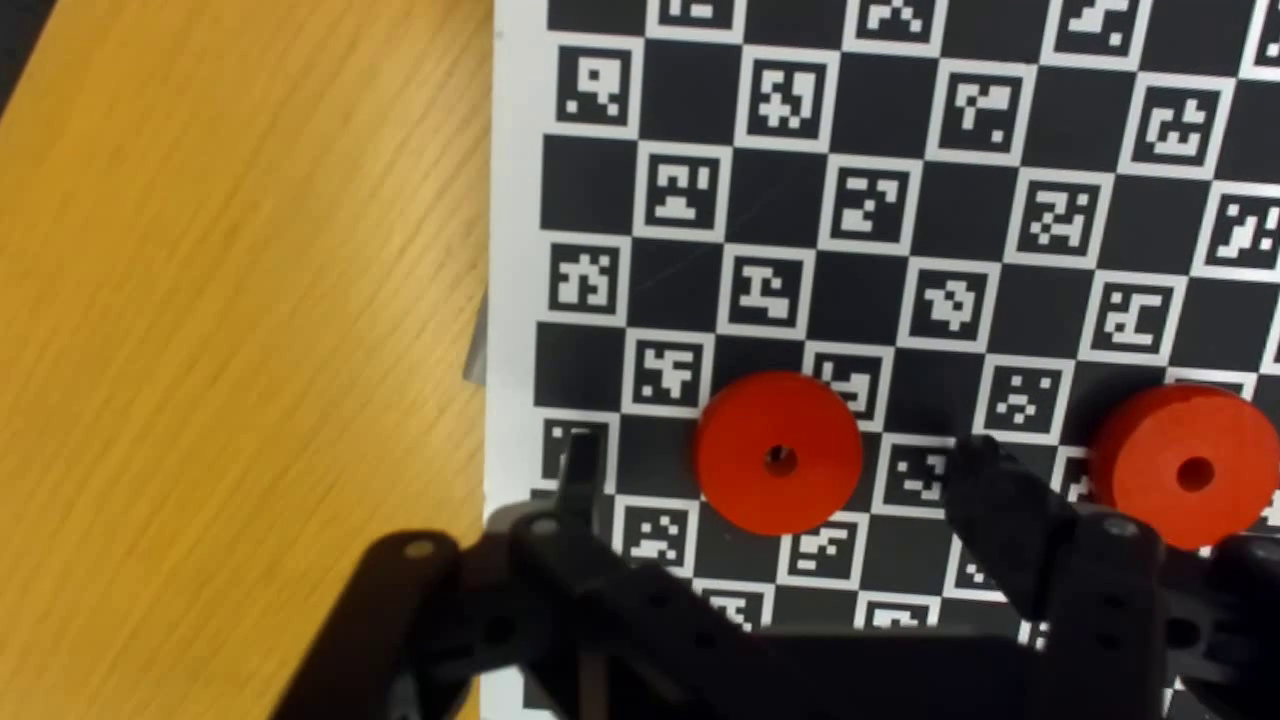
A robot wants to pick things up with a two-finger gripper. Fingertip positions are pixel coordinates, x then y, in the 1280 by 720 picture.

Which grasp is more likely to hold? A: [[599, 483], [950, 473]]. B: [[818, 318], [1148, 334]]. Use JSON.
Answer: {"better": "A", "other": "misses"}

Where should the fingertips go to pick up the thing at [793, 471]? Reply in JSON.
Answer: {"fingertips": [[653, 493], [896, 396]]}

